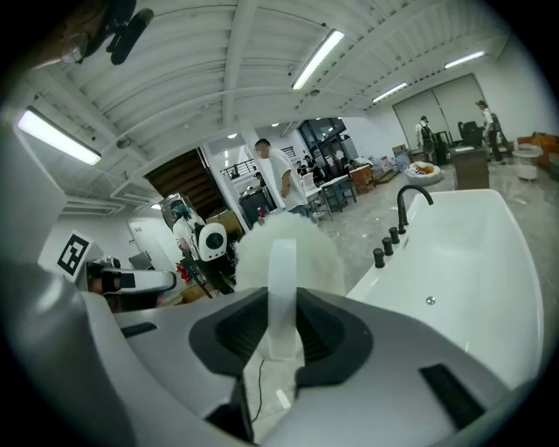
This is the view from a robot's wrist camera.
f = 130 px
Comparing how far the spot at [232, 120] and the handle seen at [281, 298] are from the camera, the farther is the spot at [232, 120].
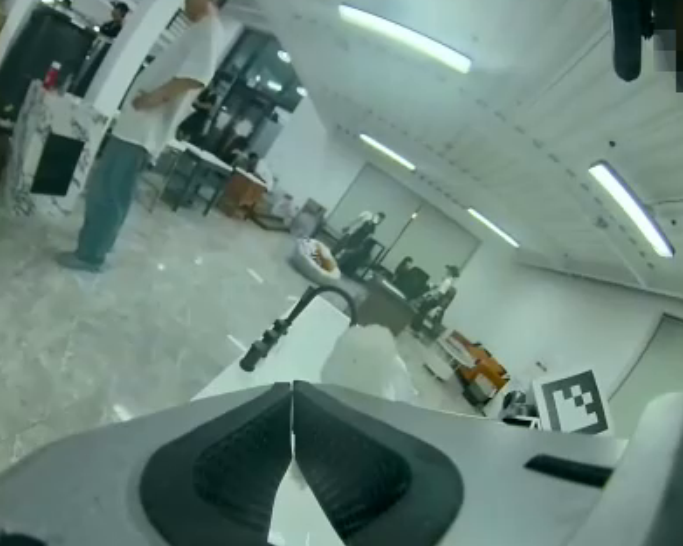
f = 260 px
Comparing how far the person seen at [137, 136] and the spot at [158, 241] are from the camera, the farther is the spot at [158, 241].
